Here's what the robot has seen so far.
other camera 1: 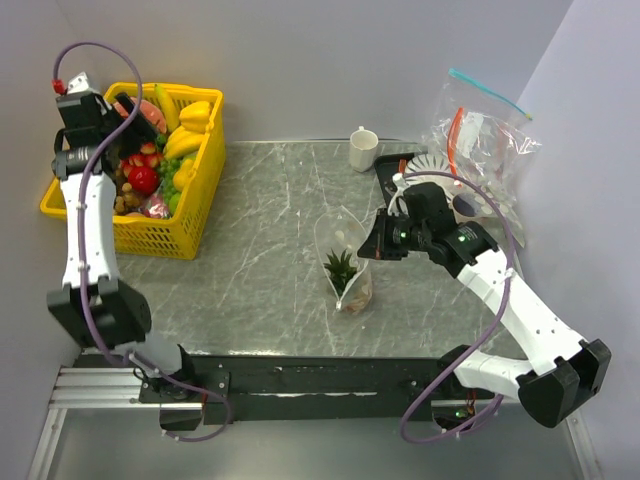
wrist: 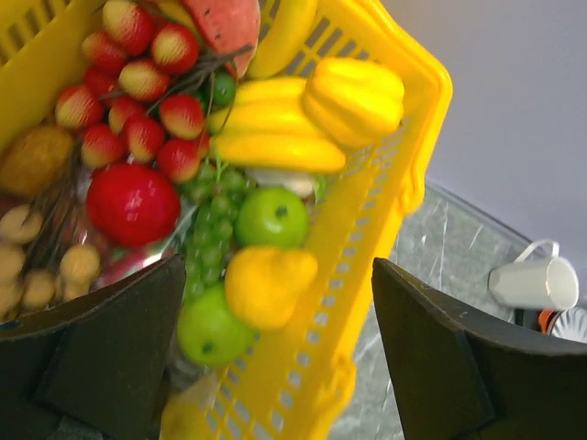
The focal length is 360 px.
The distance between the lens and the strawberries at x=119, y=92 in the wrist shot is 32.2 cm.
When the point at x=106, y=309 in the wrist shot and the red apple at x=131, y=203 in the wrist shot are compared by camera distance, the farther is the red apple at x=131, y=203 in the wrist shot.
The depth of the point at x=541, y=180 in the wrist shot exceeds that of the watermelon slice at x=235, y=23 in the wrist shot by 21.1 cm.
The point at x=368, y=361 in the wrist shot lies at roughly 52.5 cm from the camera.
